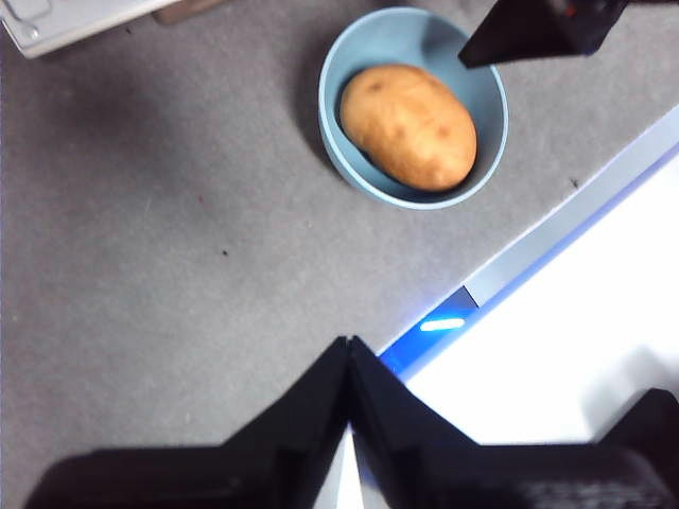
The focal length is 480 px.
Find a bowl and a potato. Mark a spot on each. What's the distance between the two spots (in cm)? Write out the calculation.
Bowl: at (411, 36), depth ≈ 30.6 cm
Potato: at (399, 113), depth ≈ 28.7 cm
Difference in the image plane ≈ 5.5 cm
Depth difference = 30.6 − 28.7 = 1.9 cm
Total distance = √(difference in the image plane² + depth difference²) = √(5.5² + 1.9²) = 5.8 cm
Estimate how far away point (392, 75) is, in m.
0.295
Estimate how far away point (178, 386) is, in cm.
28.9
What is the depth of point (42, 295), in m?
0.274
